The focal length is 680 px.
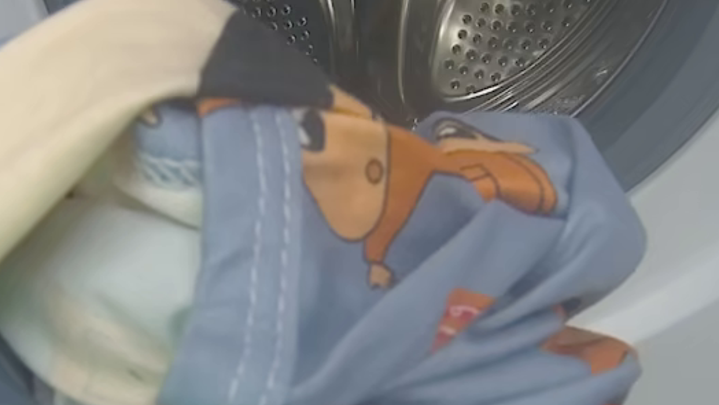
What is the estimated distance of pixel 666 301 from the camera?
0.368 meters

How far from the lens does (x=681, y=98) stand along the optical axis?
0.321m

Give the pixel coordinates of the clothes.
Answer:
[284,242]

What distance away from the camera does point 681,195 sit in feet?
1.141

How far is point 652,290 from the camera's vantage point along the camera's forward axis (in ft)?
1.215
